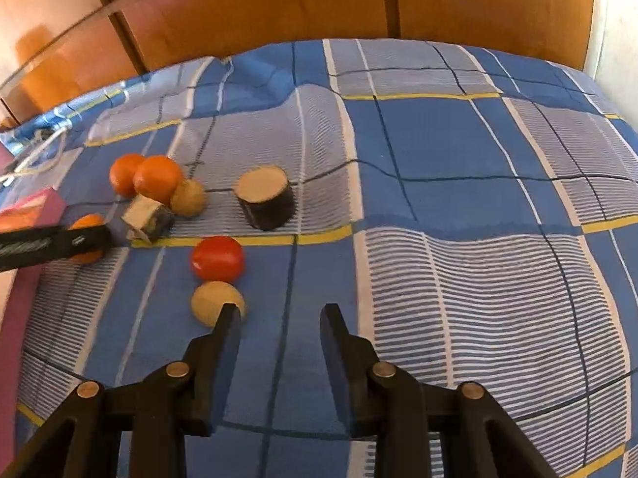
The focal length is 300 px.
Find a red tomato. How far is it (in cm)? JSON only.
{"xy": [216, 260], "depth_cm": 16.1}
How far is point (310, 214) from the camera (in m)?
0.19
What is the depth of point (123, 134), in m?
0.33
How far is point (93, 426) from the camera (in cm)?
5.1
